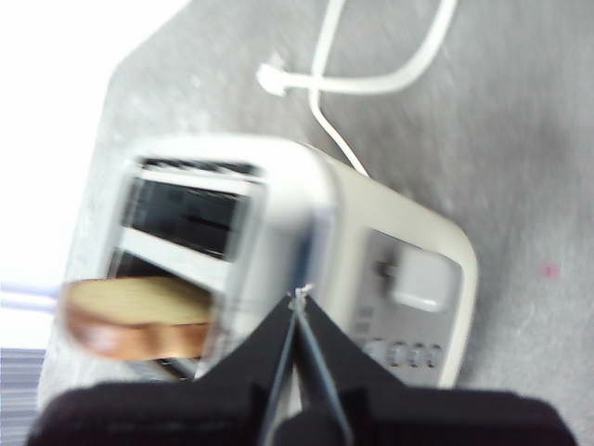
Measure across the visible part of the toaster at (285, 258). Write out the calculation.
Physical size ≈ 27.6 cm
Edge pixels: (102, 254), (477, 264)
Size in the image = √((477 - 102)² + (264 - 254)²) = 375 px
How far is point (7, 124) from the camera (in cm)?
88.3
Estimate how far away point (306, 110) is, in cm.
47.2
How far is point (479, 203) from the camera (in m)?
0.31
